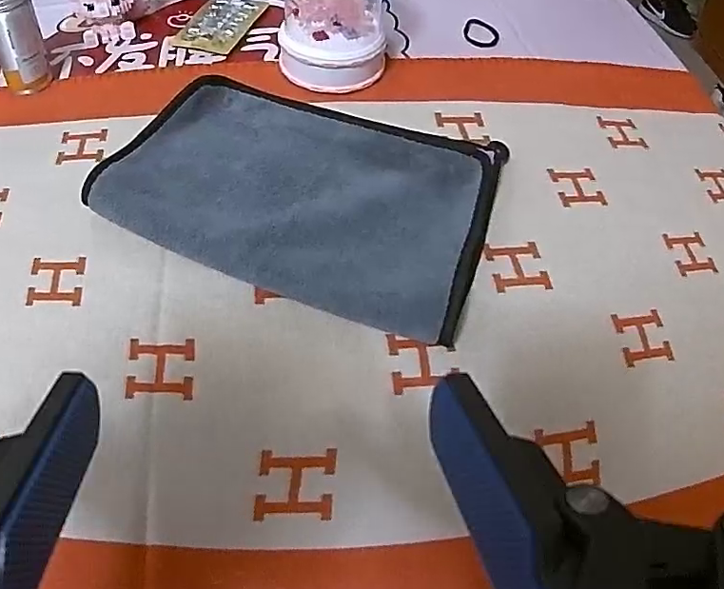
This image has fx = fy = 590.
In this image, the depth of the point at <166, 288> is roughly 39 centimetres.
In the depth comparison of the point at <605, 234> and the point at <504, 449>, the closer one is the point at <504, 449>.
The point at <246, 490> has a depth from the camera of 33 centimetres.
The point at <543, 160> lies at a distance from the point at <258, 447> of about 34 centimetres.
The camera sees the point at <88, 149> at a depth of 46 centimetres.
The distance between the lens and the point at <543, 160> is 49 centimetres.
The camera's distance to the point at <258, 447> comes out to 34 centimetres.
